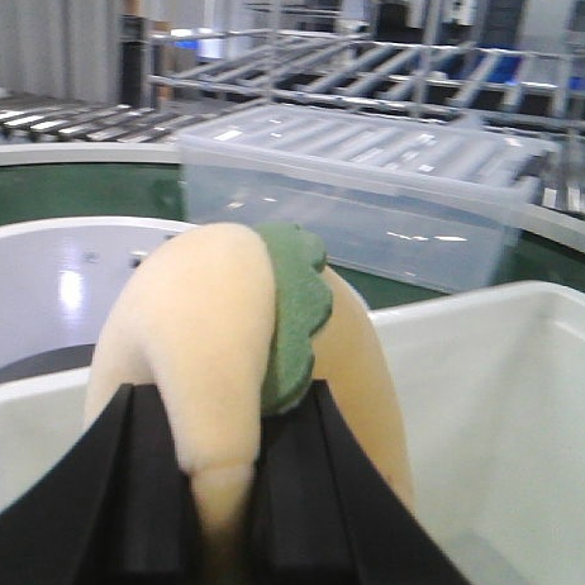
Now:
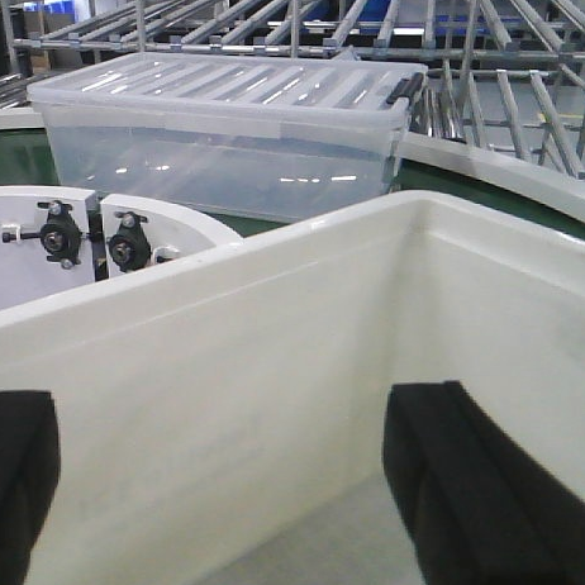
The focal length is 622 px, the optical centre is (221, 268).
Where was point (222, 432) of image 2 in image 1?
hidden
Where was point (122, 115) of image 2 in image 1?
[254, 165]
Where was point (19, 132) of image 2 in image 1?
[151, 165]
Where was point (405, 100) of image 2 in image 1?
[531, 179]
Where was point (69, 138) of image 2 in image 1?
[202, 179]
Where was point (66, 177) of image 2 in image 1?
[194, 214]
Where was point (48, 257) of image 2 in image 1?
hidden
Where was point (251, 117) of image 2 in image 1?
[375, 179]
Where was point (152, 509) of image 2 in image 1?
hidden
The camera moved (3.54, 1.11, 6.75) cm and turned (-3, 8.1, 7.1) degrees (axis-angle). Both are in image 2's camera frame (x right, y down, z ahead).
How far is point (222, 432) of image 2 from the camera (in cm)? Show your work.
In image 1: hidden, so can't triangulate
Estimated depth: about 35.8 cm
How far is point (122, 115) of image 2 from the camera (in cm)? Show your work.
In image 1: (254, 165)
Lens distortion: small
Corrected for the turn = (254, 165) rotated by (3, -8.1, -7.1) degrees = (151, 133)
Parallax in x = 151 - 122 = 29 px
Pixels from centre = 151 - 221 = -70 px
Depth = (focal length * move right - pixels from centre * move ahead) / parallax = (622 * 3.54 - (-70) * 6.75) / 29 = (2201.88 - (-472.5)) / 29 = 2674.38 / 29 = 92.2 cm
